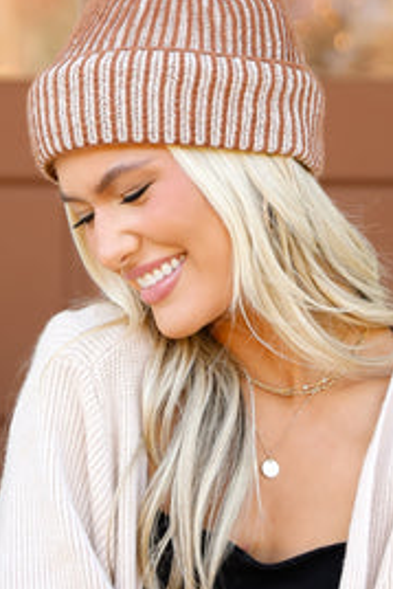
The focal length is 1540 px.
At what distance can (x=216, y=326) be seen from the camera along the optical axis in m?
1.72

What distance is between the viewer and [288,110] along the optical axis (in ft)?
5.25

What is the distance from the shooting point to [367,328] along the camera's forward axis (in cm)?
169

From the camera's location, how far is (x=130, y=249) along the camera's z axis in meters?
1.57

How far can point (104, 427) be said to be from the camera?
161cm

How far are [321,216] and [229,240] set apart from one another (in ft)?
0.37

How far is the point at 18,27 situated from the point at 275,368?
2.18 m

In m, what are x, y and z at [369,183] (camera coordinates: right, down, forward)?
(0.42, -0.27, 3.70)

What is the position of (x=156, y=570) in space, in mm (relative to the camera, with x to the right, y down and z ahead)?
(-41, 285, 1613)

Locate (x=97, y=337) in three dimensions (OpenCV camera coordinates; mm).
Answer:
(-107, 46, 1675)

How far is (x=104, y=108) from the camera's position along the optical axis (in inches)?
61.1

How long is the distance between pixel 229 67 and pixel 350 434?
1.37 feet

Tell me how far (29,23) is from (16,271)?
1.98ft

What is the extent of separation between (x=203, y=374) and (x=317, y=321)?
0.14 m

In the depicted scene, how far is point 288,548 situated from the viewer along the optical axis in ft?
5.34

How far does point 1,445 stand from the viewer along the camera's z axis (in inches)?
145

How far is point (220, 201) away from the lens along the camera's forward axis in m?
1.56

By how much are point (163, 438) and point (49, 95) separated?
381mm
